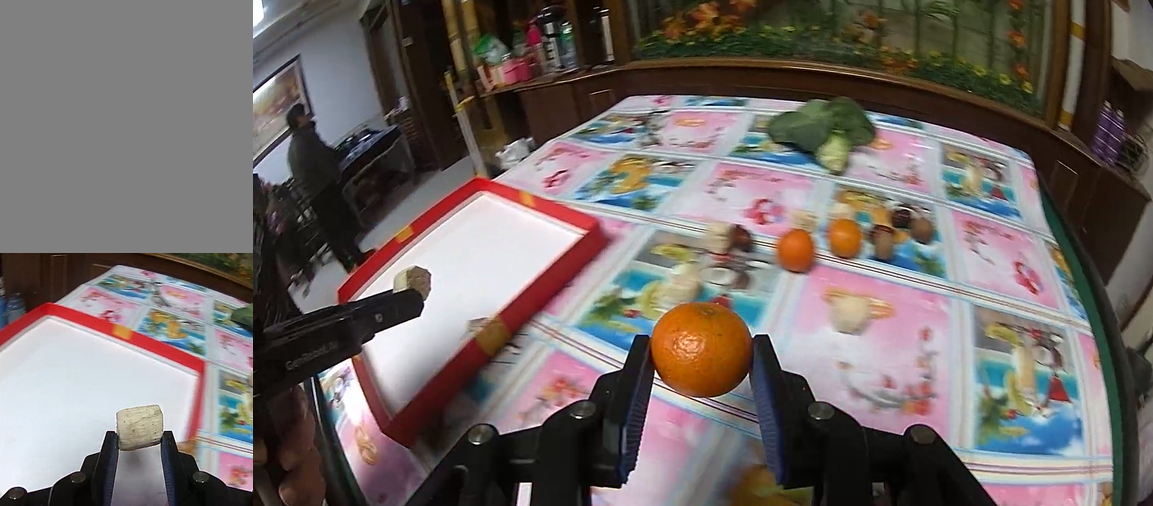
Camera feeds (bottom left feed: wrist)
Side to side, the width of the pale fruit chunk at pixel x=140, y=427 is about 2.8 centimeters.
For the red-rimmed white tray at pixel x=59, y=315 versus the pale fruit chunk at pixel x=140, y=427, the deeper object is the red-rimmed white tray.
